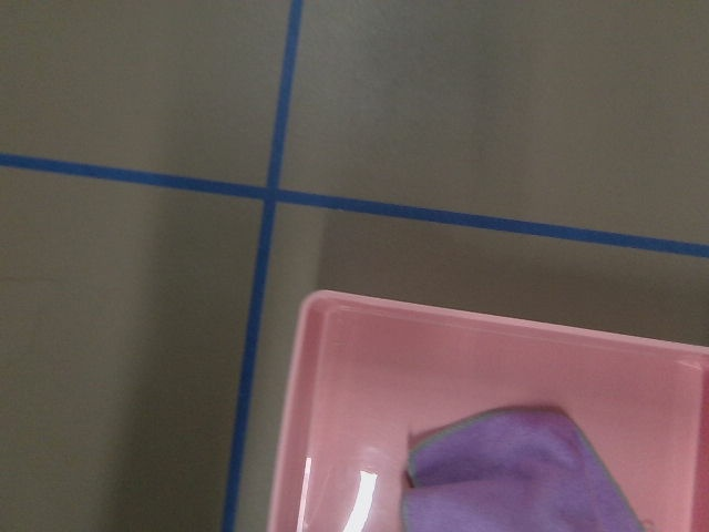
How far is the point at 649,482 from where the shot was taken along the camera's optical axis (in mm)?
400

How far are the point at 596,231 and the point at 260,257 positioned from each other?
273 millimetres

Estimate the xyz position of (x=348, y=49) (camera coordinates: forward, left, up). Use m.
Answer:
(0.424, 0.006, 0.178)

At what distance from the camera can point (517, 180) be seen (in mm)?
418

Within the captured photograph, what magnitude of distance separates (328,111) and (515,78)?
0.157m

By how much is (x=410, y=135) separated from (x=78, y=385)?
1.086 ft

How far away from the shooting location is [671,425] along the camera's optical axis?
0.403m

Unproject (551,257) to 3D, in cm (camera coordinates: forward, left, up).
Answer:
(41.4, -15.8, 0.5)

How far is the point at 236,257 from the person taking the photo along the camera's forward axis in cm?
41.1

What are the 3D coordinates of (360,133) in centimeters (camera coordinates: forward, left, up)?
(41.9, -0.4, 10.7)

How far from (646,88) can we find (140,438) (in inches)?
19.63

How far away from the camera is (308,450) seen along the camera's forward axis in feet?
1.303

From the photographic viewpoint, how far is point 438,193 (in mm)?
417

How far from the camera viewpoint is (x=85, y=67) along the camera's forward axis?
1.379 ft

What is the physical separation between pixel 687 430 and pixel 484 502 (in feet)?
0.583

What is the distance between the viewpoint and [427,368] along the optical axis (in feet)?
1.328

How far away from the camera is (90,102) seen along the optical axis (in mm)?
418

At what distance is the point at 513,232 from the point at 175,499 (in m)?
0.340
